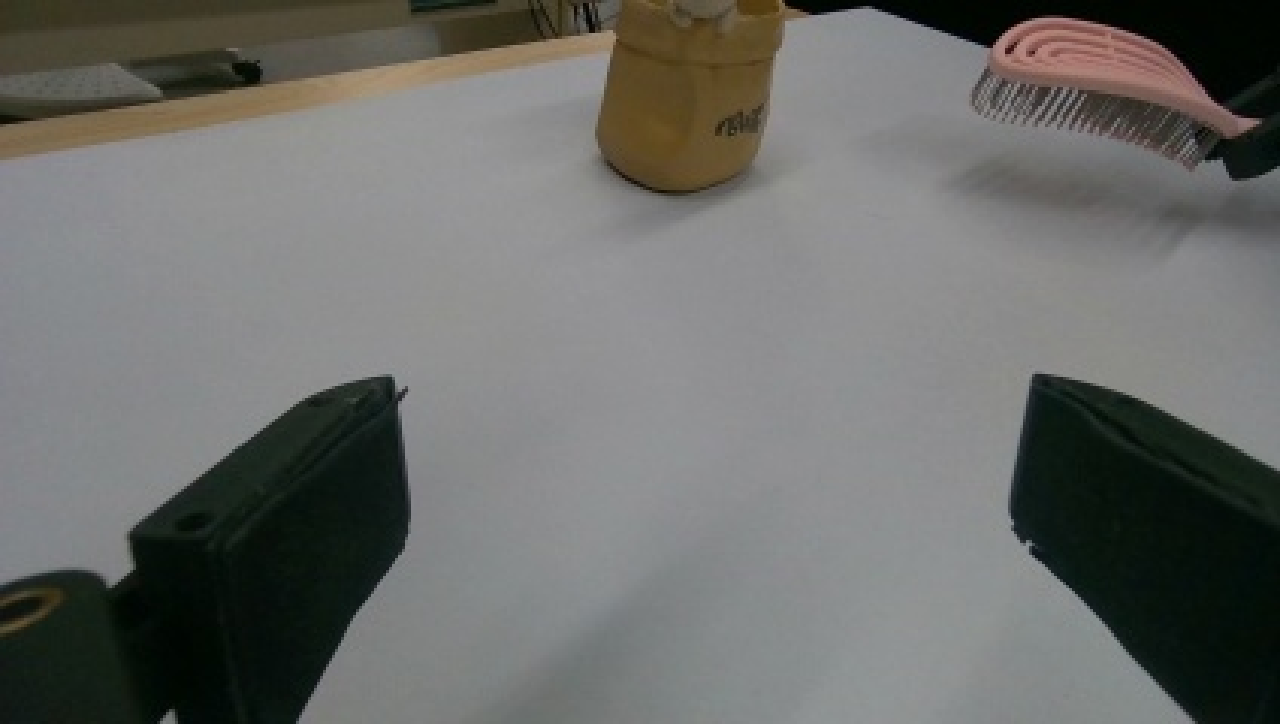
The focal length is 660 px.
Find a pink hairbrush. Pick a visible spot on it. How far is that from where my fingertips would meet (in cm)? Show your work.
Where the fingertips would meet: at (696, 405), depth: about 11.4 cm
Pink hairbrush: at (1079, 76), depth: about 29.7 cm
Forward = object depth - fingertip depth = 29.7 - 11.4 = 18.3 cm
Right of the fingertips: about 19.1 cm
Down from the fingertips: about -13.8 cm
Distance = sqrt(forward^2 + right^2 + down^2) = sqrt(18.3^2 + 19.1^2 + (-13.8)^2) = 29.8 cm
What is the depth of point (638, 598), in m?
0.158
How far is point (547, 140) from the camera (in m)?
0.345
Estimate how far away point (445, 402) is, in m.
0.200
